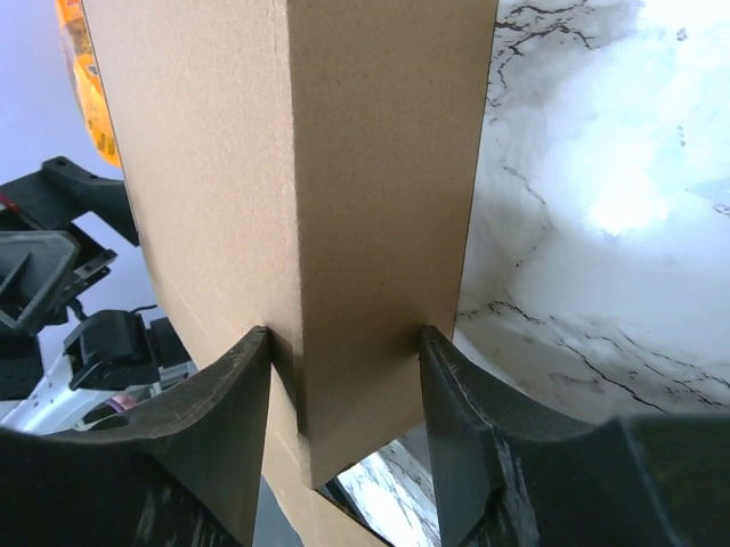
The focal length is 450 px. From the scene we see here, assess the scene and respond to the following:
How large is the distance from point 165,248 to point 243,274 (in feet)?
0.443

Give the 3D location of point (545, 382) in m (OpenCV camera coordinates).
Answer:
(0.052, 0.031, 0.130)

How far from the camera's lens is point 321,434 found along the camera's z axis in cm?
13.7

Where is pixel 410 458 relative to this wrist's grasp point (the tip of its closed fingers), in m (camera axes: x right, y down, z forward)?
(0.026, 0.067, 0.063)

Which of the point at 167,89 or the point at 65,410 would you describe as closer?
the point at 167,89

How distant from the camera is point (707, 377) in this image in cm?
9.3

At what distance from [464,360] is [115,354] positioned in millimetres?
478

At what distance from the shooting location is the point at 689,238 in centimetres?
8.9

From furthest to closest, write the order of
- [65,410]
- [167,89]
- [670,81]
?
[65,410] > [167,89] > [670,81]

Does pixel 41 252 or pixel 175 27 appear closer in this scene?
pixel 175 27

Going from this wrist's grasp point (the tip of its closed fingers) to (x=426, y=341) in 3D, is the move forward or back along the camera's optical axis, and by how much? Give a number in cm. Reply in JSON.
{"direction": "back", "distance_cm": 2.4}

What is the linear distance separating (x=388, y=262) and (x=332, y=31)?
0.058 metres

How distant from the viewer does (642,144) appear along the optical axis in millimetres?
92

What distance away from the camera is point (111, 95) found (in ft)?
0.844

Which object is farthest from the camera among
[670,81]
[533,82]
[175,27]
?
[175,27]

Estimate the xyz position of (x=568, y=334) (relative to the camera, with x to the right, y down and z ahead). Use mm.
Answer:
(54, 16, 120)

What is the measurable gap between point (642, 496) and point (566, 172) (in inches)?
3.59

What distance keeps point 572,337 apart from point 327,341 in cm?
6.5

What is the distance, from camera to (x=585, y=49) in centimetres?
9.7

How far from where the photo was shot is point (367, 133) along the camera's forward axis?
0.329 ft

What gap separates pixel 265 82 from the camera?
3.67 inches

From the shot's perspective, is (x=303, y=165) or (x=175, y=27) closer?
(x=303, y=165)

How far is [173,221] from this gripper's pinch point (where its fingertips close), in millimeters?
117

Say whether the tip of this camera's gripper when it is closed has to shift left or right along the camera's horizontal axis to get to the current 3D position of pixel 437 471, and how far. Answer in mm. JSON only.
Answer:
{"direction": "right", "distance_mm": 22}

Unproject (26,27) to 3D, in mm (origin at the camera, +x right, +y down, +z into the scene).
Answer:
(-437, -318, 568)

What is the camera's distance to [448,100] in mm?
113

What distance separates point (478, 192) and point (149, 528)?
0.371 feet
